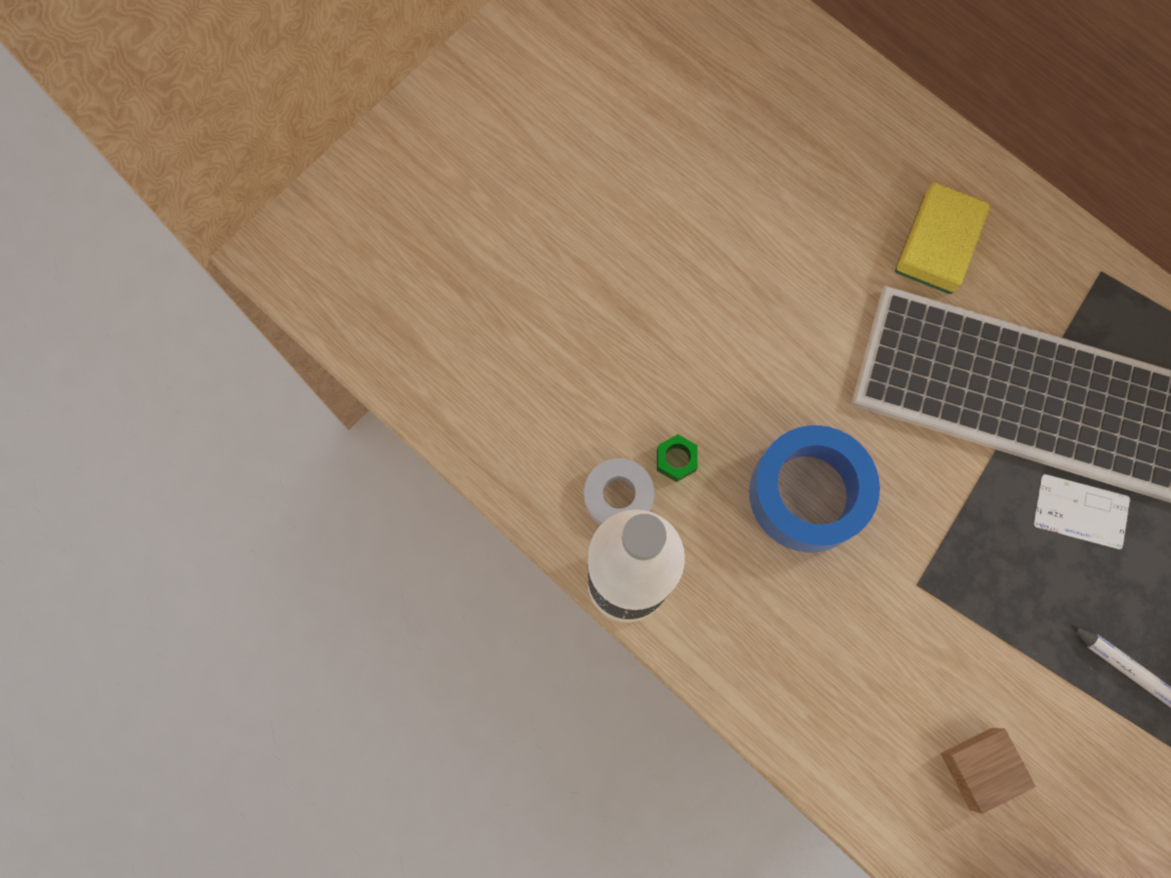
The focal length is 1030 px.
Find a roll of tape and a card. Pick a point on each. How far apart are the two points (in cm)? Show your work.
Roll of tape: at (615, 473), depth: about 100.0 cm
Card: at (1081, 511), depth: about 100.7 cm
Gap across the image: about 45.7 cm
Depth gap = 100.7 - 100.0 = 0.7 cm
Distance = sqrt(gap across the image^2 + depth gap^2) = sqrt(45.7^2 + 0.7^2) = 45.7 cm
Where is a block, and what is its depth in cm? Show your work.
Pixel: (988, 770)
Opposite edges: (957, 785), (1017, 755)
Apparent size = sqrt((1017 - 957)^2 + (785 - 755)^2) = 67 px
Physical size: about 6.1 cm
Distance = focal length * physical size / apparent size = 1030 * 6.1 / 67 = 93.8 cm
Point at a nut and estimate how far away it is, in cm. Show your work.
Pixel: (677, 444)
Opposite edges: (677, 434), (677, 481)
Apparent size = 481 - 434 = 47 px
Physical size: about 4.6 cm
Distance = focal length * physical size / apparent size = 1030 * 4.6 / 47 = 100.8 cm
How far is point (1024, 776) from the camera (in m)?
0.920
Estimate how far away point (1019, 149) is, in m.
1.469
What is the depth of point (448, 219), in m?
1.085
